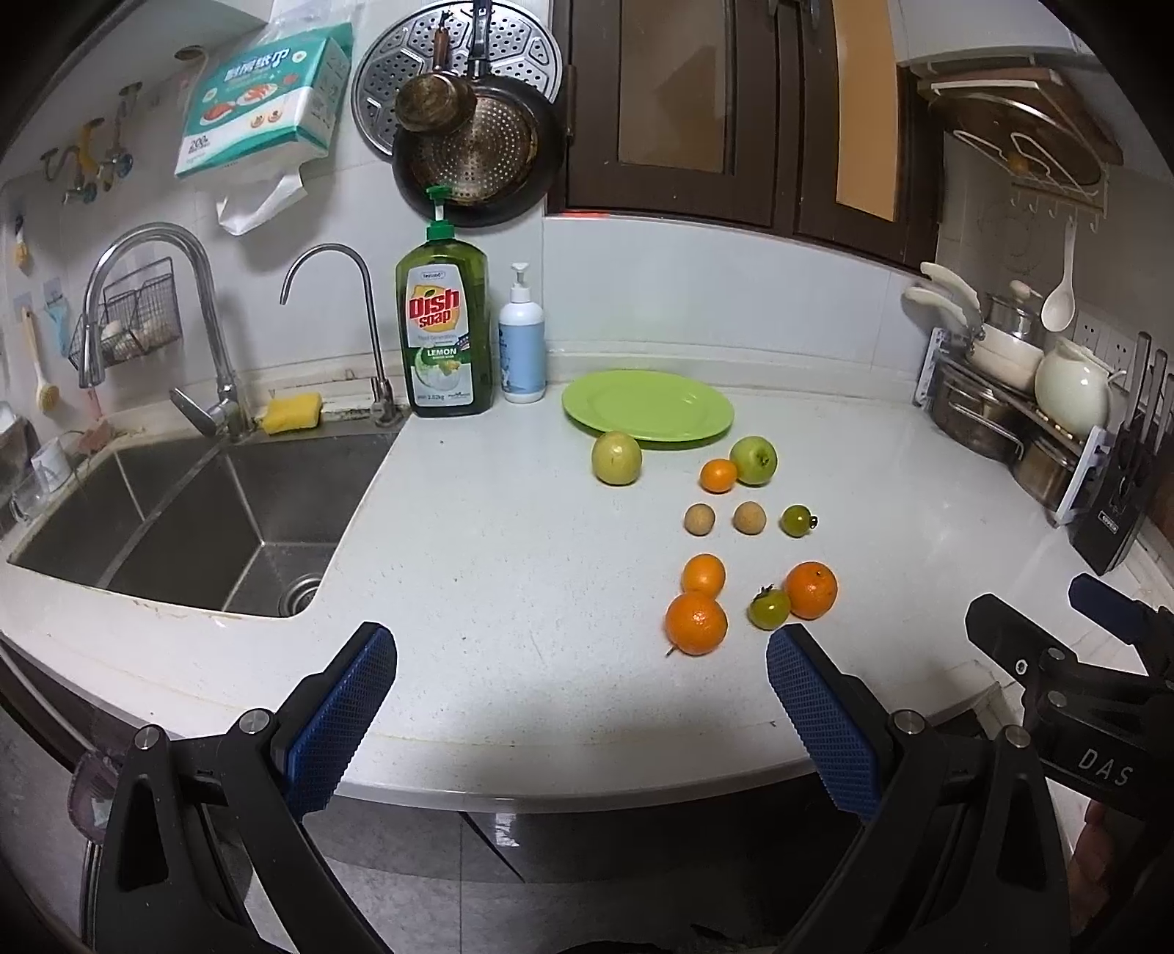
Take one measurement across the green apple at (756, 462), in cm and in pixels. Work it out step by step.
Actual size ≈ 5.1 cm
Edges: (745, 437), (765, 483)
Apparent size = √((765 - 745)² + (483 - 437)²) = 50 px
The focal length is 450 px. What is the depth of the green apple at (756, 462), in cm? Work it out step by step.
Distance from the camera = focal length × actual size / apparent size = 450 × 5.1 / 50 = 45.9 cm
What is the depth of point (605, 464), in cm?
42.2
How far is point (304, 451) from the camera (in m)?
0.57
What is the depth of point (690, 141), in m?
0.54
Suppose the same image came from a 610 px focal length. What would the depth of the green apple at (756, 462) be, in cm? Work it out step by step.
Distance from the camera = focal length × actual size / apparent size = 610 × 5.1 / 50 = 62.2 cm
